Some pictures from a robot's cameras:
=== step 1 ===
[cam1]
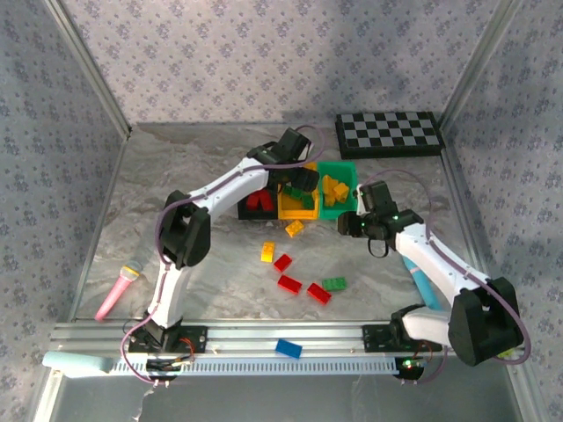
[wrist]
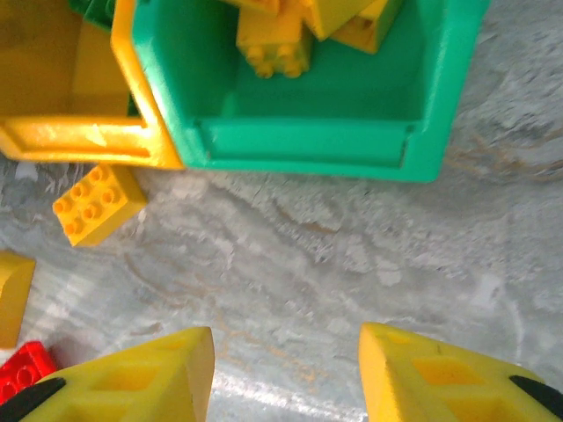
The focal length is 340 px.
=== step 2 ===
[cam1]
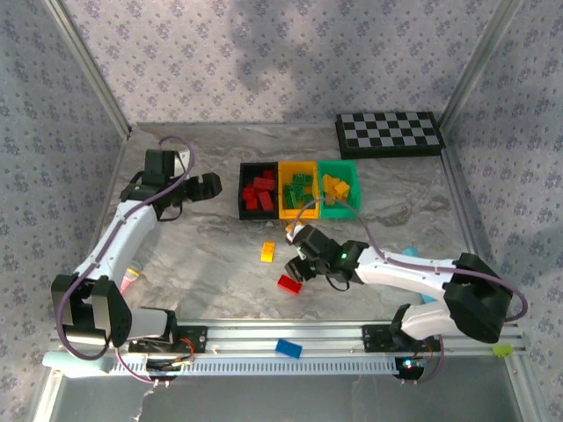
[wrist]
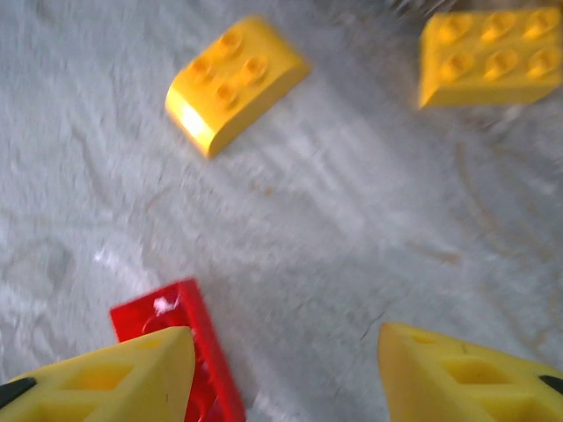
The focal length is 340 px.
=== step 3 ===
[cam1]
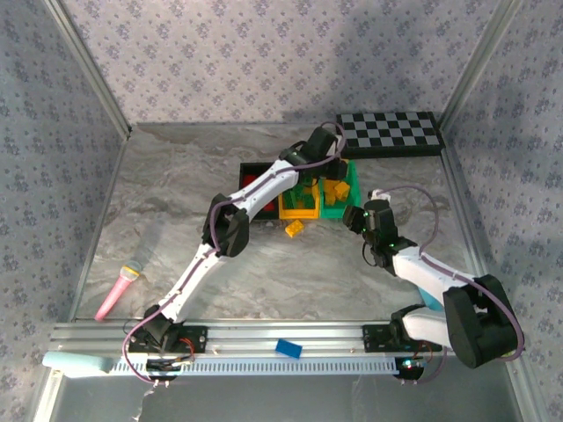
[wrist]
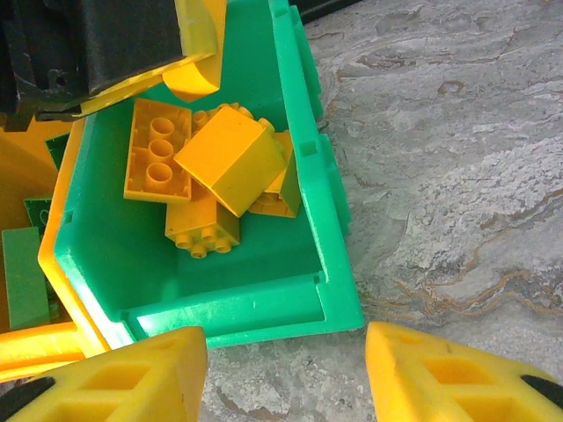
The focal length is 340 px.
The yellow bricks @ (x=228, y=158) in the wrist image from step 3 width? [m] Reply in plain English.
Best guess: 0.045 metres.
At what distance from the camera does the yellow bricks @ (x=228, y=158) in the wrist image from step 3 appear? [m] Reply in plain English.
Roughly 0.157 metres.
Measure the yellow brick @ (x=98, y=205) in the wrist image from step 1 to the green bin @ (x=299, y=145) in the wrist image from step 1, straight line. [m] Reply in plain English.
roughly 0.131 metres
